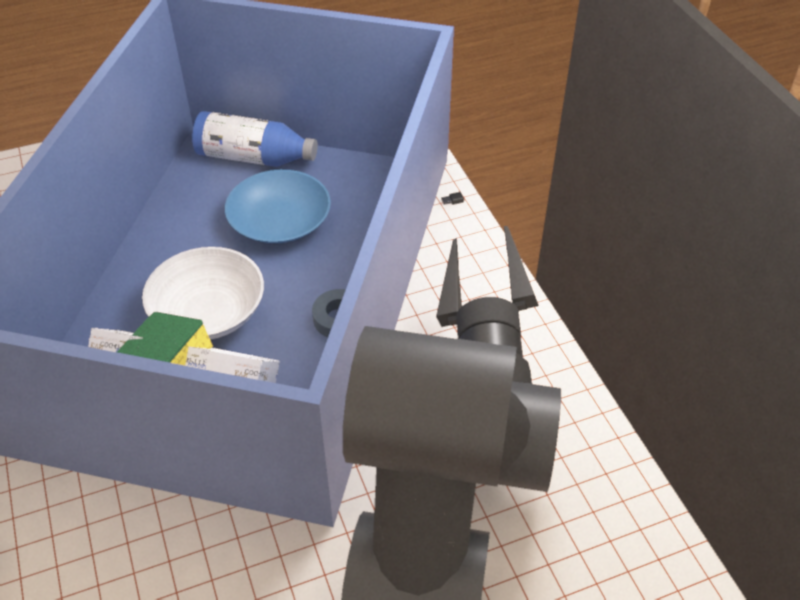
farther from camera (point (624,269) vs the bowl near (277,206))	Point (624,269).
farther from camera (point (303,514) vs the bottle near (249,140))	The bottle near (249,140).
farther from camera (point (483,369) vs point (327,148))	Point (327,148).
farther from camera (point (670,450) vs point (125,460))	Point (670,450).
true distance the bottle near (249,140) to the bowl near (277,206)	0.10 m.
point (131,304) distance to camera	1.16 m.
